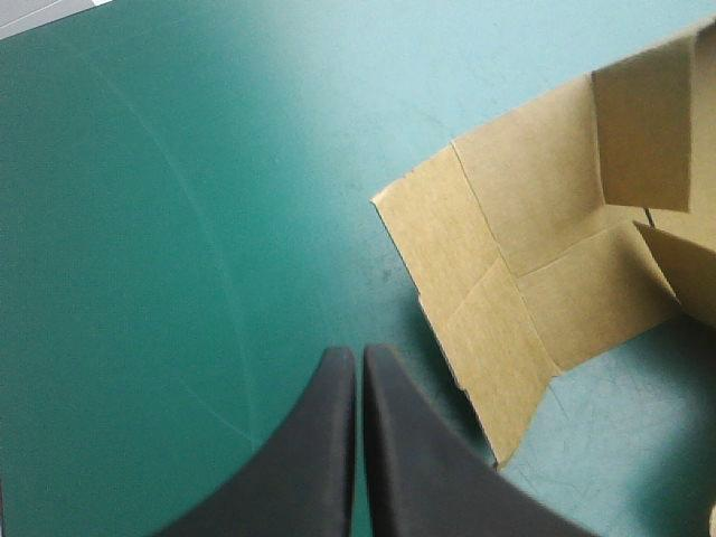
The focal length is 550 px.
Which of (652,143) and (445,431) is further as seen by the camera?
(652,143)

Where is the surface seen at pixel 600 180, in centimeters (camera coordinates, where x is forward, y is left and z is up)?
(35.3, -15.6, 3.8)

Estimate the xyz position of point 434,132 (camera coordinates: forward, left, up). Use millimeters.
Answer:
(468, -69, 92)

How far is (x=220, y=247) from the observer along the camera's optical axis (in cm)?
45.8

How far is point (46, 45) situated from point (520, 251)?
0.509m

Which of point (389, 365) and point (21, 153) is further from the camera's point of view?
point (21, 153)

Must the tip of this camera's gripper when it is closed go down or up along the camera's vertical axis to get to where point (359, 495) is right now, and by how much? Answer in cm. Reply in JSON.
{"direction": "down", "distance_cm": 14.1}

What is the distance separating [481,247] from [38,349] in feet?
1.177

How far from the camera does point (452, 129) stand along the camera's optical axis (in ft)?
1.531

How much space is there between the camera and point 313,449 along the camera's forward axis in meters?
0.078

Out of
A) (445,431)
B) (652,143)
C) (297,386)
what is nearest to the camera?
(445,431)

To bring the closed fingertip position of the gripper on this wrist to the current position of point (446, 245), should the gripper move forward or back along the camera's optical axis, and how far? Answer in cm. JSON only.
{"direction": "forward", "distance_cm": 18.3}

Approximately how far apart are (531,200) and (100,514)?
1.208 feet

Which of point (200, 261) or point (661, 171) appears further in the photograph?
point (200, 261)

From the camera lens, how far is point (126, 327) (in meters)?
0.445

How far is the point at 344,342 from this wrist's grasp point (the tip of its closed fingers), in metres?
0.299

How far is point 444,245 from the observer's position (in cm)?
30.1

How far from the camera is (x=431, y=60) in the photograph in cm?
49.4

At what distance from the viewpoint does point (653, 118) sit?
287mm

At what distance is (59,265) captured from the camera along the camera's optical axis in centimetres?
47.3

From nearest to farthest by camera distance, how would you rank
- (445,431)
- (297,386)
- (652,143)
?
(445,431) → (652,143) → (297,386)

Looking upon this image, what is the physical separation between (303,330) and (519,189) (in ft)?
0.627

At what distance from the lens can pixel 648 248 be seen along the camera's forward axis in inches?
15.19

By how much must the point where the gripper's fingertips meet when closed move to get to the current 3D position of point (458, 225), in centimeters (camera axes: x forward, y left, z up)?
(19.3, -5.8, 4.0)

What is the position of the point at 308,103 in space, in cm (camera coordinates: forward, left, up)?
(49.6, 4.0, 12.3)

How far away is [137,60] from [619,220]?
1.483ft

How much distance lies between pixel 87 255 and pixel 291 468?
0.455 metres
